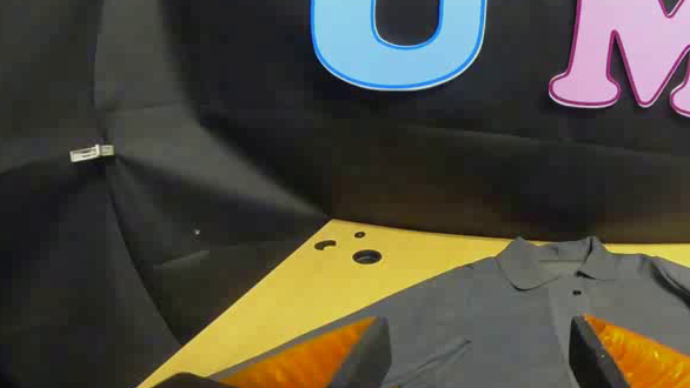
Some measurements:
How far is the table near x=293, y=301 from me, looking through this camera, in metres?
0.554
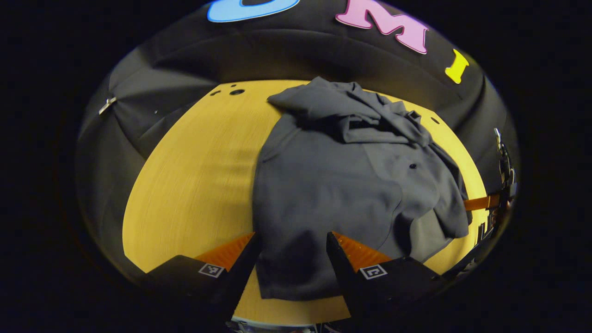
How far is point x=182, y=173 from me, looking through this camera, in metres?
0.211
